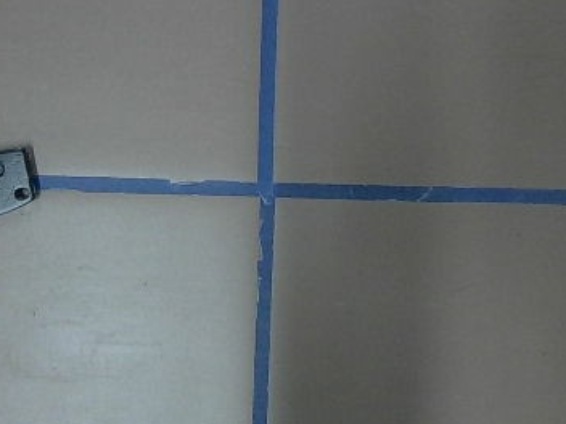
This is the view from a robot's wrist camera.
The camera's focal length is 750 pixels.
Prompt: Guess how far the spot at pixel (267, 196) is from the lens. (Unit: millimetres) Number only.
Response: 488

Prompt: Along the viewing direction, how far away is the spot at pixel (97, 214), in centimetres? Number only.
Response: 48.3

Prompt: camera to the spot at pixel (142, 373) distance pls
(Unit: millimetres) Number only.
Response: 489

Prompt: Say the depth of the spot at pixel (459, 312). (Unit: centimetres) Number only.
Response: 49.7

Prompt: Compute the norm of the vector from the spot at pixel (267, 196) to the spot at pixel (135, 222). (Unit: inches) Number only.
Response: 3.5

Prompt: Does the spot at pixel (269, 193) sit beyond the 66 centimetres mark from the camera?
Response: No

